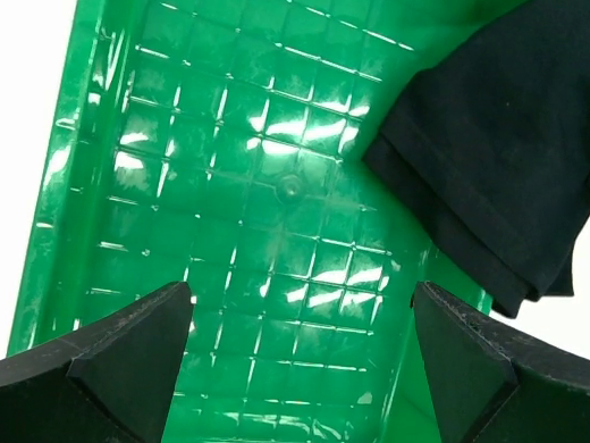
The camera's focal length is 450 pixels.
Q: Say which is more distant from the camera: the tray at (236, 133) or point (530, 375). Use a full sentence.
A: Of the tray at (236, 133) and point (530, 375), the more remote from the camera is the tray at (236, 133).
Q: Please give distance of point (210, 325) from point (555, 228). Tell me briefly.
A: Straight-line distance, point (210, 325) to point (555, 228): 21.9 centimeters.
